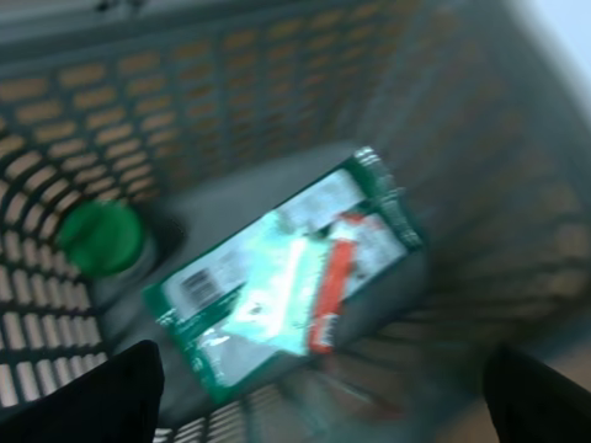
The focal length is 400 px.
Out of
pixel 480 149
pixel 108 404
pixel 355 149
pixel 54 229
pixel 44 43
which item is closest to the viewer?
pixel 108 404

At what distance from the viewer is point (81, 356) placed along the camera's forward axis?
0.35 m

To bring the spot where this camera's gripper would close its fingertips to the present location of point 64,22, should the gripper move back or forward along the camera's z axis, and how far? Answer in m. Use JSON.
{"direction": "forward", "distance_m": 0.146}

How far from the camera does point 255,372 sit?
406mm

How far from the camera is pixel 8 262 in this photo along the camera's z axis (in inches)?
12.03

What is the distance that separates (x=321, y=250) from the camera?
434 mm

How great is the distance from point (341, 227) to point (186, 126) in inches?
7.94

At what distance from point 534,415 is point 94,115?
324 mm

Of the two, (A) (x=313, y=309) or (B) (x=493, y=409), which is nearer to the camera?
(B) (x=493, y=409)

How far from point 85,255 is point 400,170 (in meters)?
0.34

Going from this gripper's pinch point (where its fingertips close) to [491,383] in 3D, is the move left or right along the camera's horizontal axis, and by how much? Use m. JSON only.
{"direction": "right", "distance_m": 0.040}

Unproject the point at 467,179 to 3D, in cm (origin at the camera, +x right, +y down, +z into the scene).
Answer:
(16.5, -4.1, 37.4)

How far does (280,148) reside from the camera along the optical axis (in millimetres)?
455

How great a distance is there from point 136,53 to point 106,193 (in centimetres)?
18.0

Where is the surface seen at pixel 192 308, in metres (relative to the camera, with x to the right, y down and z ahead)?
(-0.105, 0.089, 0.418)

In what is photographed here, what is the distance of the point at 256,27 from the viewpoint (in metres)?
0.28

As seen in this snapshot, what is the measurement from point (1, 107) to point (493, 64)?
35.0 cm

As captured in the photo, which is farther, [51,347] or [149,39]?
[51,347]

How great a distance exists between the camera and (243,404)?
14.93 inches

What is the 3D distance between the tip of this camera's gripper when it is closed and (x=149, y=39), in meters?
0.25

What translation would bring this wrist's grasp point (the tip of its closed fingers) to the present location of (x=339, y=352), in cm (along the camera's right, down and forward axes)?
(4.1, 10.4, 32.3)

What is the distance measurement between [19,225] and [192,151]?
15.6cm

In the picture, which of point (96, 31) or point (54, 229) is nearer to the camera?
point (96, 31)

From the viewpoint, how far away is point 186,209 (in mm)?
464

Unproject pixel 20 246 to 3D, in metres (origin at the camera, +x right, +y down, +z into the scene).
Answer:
(-0.218, 0.020, 0.329)

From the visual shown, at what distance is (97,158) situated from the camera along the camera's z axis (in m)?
0.35

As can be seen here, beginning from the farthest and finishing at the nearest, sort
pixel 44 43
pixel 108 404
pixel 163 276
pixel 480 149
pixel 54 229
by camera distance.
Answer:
pixel 163 276 → pixel 54 229 → pixel 480 149 → pixel 44 43 → pixel 108 404
